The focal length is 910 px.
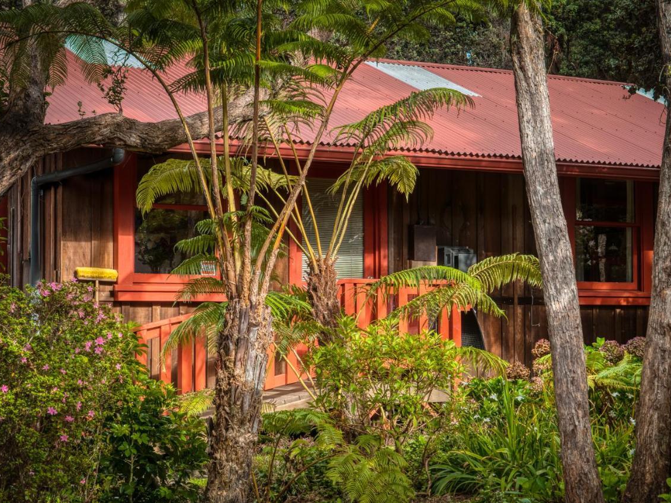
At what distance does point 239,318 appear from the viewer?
20.2 feet

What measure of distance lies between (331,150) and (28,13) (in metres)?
3.83

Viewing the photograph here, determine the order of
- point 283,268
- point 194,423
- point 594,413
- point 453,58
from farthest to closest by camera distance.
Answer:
1. point 453,58
2. point 283,268
3. point 594,413
4. point 194,423

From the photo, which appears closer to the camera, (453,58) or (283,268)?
(283,268)

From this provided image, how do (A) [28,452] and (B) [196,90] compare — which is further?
(B) [196,90]

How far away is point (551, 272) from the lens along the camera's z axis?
19.9ft

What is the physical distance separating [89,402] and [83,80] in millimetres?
6842

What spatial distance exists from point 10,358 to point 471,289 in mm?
4965

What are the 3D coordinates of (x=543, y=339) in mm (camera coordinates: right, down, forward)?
(2179, 925, 9526)

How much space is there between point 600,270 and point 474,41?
11.4 metres

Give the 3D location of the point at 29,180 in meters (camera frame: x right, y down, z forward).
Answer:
(-3.79, -0.89, 11.42)

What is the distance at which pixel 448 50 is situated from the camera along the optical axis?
75.0ft

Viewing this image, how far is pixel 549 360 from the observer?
8942mm

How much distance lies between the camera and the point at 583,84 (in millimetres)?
15796

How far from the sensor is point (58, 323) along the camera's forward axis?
5525 millimetres

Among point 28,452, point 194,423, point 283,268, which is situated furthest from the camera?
point 283,268

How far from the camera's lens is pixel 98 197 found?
33.6ft

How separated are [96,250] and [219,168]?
259 cm

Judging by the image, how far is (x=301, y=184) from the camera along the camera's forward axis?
6654 millimetres

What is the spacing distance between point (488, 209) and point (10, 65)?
6.81 meters

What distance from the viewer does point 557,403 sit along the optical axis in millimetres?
5995

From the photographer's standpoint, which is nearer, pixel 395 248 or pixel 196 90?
pixel 196 90

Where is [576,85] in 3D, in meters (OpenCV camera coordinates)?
(4.13, -2.85, 15.63)
